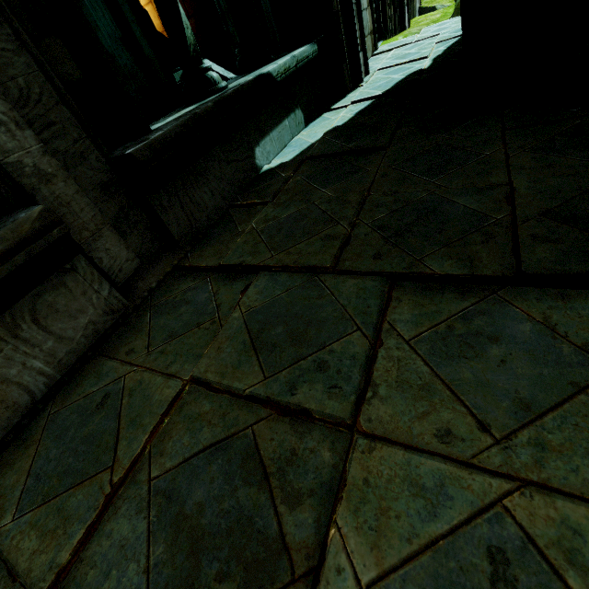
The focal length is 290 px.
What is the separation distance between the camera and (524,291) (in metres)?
1.19

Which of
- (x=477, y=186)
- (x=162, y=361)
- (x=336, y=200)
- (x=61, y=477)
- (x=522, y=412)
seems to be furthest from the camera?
(x=336, y=200)

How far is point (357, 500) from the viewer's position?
2.79 feet

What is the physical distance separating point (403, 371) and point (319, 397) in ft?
1.08

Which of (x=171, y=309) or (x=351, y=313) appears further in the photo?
(x=171, y=309)

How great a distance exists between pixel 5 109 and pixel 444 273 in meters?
2.20

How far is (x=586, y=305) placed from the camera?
42.2 inches

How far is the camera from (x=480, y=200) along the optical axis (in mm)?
1613

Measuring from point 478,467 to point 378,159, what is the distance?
89.3 inches

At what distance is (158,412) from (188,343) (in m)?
0.39

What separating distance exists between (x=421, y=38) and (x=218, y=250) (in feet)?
21.0

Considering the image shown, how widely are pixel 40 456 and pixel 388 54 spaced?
290 inches

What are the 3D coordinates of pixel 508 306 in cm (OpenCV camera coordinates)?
(84, 5, 116)

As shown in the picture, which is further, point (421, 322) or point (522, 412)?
point (421, 322)

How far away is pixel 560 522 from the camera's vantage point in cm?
70

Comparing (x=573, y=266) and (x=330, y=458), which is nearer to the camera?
(x=330, y=458)

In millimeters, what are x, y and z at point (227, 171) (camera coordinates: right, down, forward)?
(-588, -1082, 2594)

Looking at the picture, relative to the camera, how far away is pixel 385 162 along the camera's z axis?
7.66 ft

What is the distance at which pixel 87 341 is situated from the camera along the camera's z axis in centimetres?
169

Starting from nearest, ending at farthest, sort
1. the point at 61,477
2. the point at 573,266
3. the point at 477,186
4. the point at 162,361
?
the point at 573,266 → the point at 61,477 → the point at 162,361 → the point at 477,186

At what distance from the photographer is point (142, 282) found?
1.99 meters

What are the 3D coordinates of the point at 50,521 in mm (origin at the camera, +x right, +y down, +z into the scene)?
(-904, 840, 1090)

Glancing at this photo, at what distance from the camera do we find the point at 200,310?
1.76 meters
